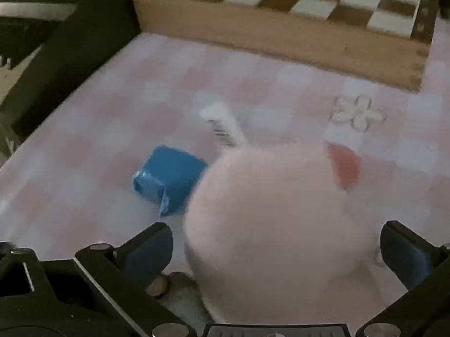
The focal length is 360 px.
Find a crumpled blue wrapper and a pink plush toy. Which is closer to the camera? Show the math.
Crumpled blue wrapper: at (170, 176), depth ≈ 19.7 cm
Pink plush toy: at (277, 227), depth ≈ 9.7 cm
Compare the depths: 9.7 < 19.7
Answer: pink plush toy
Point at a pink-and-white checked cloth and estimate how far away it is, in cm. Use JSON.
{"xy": [446, 115], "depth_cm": 25.1}
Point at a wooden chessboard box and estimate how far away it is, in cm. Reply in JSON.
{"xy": [291, 9], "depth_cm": 27.5}
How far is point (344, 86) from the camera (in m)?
0.28
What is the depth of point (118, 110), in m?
0.27
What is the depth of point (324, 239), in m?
0.10
